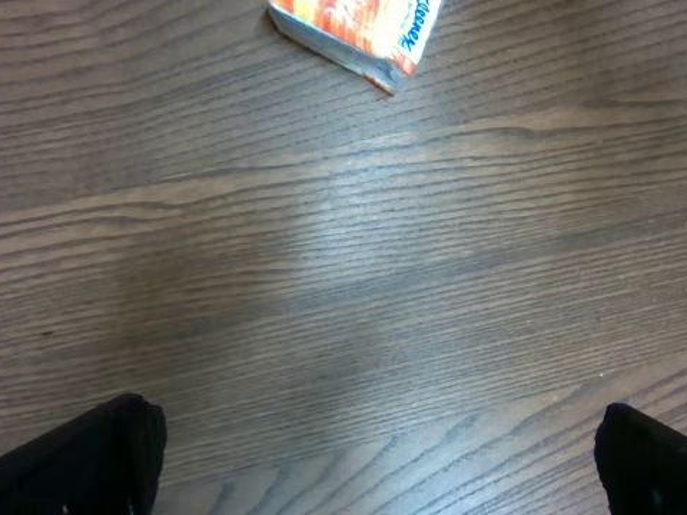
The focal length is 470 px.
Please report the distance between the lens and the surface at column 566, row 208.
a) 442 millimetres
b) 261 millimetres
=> b
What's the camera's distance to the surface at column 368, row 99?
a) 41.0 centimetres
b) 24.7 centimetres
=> b
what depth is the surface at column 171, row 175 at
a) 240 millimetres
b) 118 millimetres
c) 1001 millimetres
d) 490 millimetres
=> a
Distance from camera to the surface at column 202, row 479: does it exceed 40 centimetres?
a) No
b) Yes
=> a
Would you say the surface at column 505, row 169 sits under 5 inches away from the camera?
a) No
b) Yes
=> a
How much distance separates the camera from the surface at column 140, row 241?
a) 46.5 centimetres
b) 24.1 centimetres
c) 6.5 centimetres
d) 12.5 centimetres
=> b
